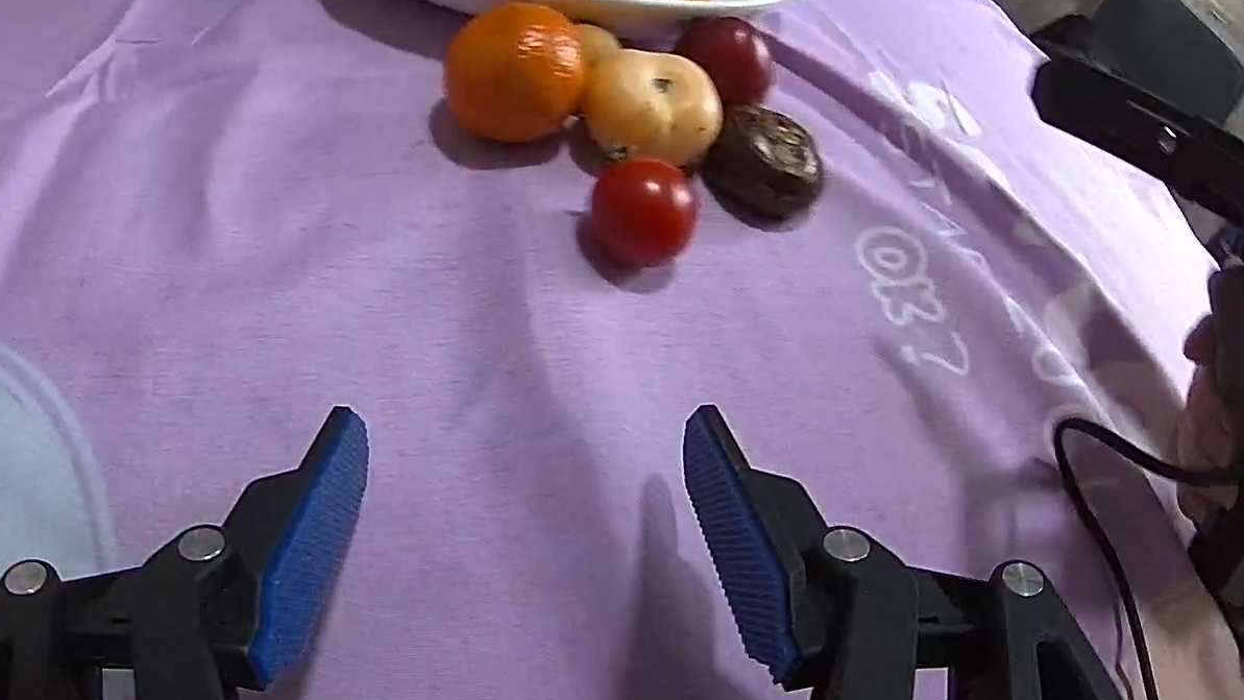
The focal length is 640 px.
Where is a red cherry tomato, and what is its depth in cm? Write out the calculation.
Position in the image: (643, 206)
Endpoints: (635, 265), (651, 157)
Size in the image = sqrt((651 - 635)**2 + (265 - 157)**2) = 109 px
True size ~ 2.9 cm
Distance from the camera = focal length * true size / size in the image = 640 * 2.9 / 109 = 17.0 cm
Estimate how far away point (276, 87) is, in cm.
21.6
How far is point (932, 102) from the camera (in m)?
0.292
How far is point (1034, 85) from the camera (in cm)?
11.6
